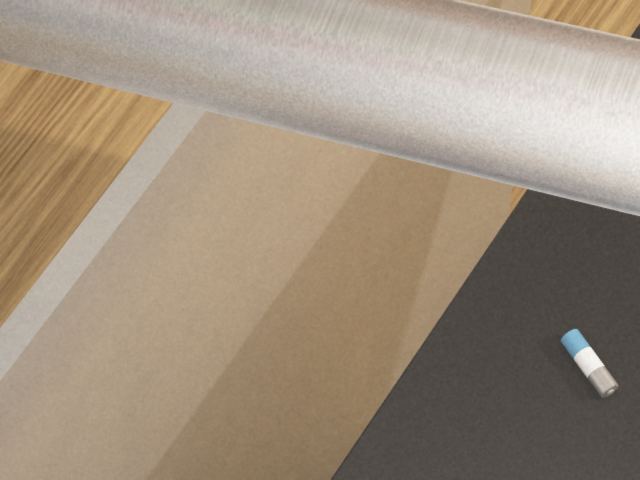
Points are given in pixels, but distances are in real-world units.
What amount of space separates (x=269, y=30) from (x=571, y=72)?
0.133 metres

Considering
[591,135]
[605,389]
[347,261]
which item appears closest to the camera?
[591,135]

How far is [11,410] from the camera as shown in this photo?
4.454ft

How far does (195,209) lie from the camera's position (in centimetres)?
147.0

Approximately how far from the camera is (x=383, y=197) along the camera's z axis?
6.101 ft

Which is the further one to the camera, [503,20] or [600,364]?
[600,364]

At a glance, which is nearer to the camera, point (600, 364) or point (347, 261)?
point (600, 364)

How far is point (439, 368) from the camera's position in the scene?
1578 mm

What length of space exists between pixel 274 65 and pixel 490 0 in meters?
0.891

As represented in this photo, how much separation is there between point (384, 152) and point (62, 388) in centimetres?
47.6

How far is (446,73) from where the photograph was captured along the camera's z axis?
0.958m

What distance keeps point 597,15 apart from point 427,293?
53.3 centimetres

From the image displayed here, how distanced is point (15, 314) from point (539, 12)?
132.7 centimetres

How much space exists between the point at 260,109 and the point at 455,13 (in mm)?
97

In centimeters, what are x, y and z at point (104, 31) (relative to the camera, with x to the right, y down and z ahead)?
(-9.5, -9.2, 101.0)

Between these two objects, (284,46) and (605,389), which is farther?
(605,389)

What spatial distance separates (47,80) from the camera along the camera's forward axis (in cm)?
253.5

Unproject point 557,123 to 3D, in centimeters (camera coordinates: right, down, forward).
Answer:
(9.8, -4.8, 94.3)

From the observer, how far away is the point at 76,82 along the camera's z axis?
2533 millimetres

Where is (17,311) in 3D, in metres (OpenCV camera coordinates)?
(-0.177, 0.042, 1.339)

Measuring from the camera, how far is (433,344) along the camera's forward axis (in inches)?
62.46

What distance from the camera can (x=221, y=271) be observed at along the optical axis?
5.187 feet

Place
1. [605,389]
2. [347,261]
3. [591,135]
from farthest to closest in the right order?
[347,261]
[605,389]
[591,135]
